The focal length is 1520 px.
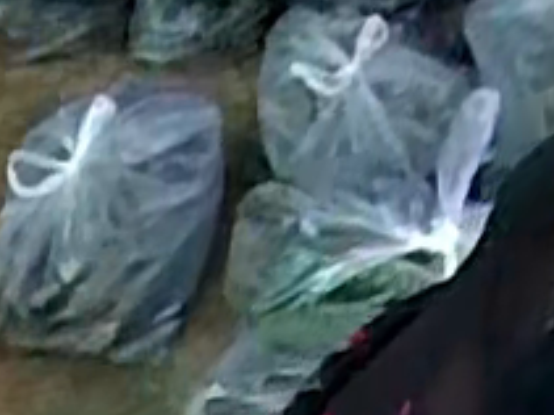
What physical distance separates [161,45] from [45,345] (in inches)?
22.48

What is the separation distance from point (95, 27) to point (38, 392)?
2.290 ft

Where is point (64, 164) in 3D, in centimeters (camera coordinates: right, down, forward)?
(-20.2, -4.1, 143.3)

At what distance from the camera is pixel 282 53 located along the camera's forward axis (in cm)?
162.6

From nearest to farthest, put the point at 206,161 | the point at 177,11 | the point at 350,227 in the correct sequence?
the point at 350,227, the point at 206,161, the point at 177,11

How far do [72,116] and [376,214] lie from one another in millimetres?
384

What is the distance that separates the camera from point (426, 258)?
129.8cm

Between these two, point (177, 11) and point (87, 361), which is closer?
point (87, 361)

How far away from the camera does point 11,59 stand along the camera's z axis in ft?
6.019

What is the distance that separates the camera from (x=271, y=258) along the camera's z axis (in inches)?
51.42

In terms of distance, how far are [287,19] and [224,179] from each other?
261 mm

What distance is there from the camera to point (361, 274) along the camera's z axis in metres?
1.279

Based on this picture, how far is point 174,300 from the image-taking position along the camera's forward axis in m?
1.436

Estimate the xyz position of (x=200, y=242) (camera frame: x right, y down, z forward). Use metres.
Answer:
(-0.073, 0.034, 1.457)

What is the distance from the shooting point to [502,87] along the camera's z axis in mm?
1404

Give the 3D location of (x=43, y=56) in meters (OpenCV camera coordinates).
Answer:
(-0.294, -0.191, 1.900)

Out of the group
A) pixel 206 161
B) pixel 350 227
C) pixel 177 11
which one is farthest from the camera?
pixel 177 11

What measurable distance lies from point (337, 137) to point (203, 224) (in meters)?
0.172

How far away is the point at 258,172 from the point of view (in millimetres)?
1534

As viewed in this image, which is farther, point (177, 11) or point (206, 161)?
point (177, 11)

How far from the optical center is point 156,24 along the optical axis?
183.3 cm

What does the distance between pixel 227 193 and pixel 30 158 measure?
20.5 centimetres
